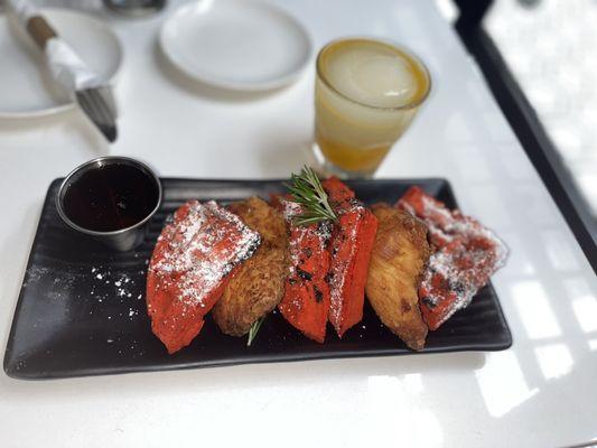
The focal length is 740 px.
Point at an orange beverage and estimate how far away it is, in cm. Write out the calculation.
Pixel: (364, 102)
Opposite edges: (338, 174), (386, 43)
Apparent size = sqrt((386 - 338)**2 + (174 - 43)**2) = 140 px
Actual size ~ 9.2 cm
Distance = focal length * actual size / apparent size = 740 * 9.2 / 140 = 48.6 cm
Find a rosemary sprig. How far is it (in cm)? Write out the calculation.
Pixel: (309, 197)
Opposite edges: (300, 171), (319, 221)
Apparent size = sqrt((319 - 300)**2 + (221 - 171)**2) = 53 px
Actual size ~ 3.2 cm
Distance = focal length * actual size / apparent size = 740 * 3.2 / 53 = 44.7 cm
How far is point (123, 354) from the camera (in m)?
0.413
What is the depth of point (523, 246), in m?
0.532
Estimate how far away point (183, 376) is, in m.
0.431
